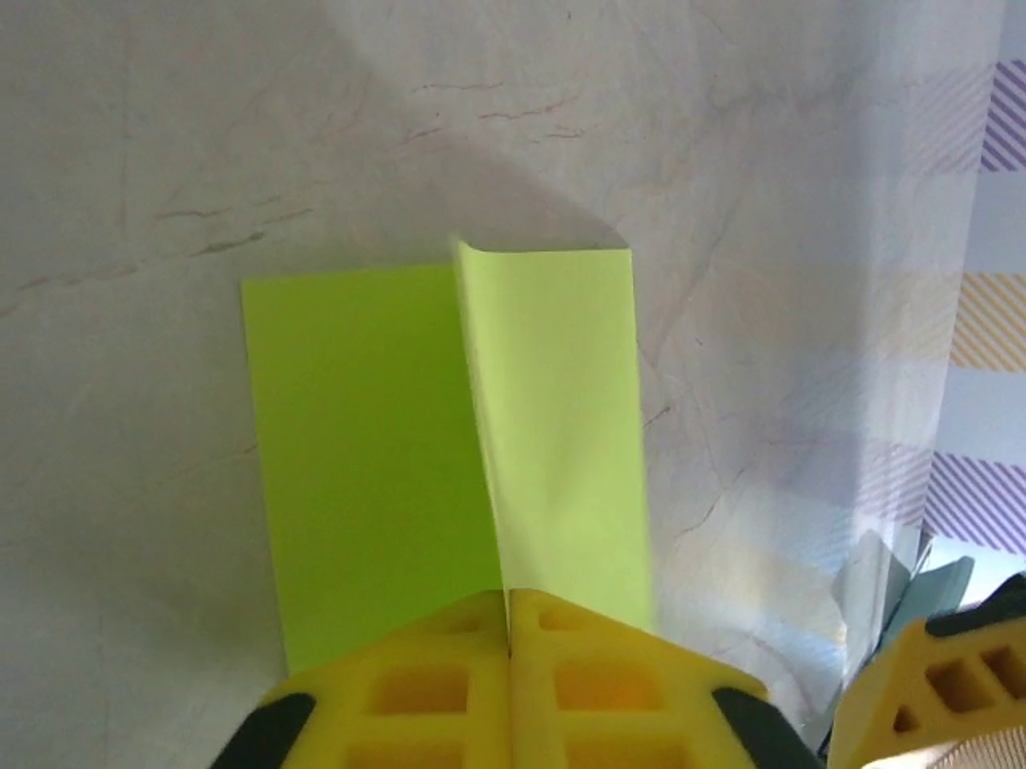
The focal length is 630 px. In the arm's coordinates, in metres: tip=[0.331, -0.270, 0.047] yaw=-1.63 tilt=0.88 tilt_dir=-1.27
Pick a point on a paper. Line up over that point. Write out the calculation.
Paper: pixel (375, 428)
Going straight down, the gripper lands at: (406, 575)
Error right in the picture ≈ -0.005 m
Error up in the picture ≈ 0.027 m
Picture right, in the arm's axes = (cos(yaw), sin(yaw)) = (cos(-1.63), sin(-1.63)) = (-0.059, -0.998)
Picture up, in the arm's axes = (-sin(yaw), cos(yaw)) = (0.998, -0.059)
Move = error right · picture right + error up · picture up = -0.005 · (-0.059, -0.998) + 0.027 · (0.998, -0.059) = (0.027, 0.003) m
Goal = tip + move = (0.331, -0.270) + (0.027, 0.003) = (0.358, -0.267) m
Length of the move = √(0.027² + 0.003²) = 0.027 m
Already lined up (within 0.02 m)? 0.027 ≥ 0.02, so no
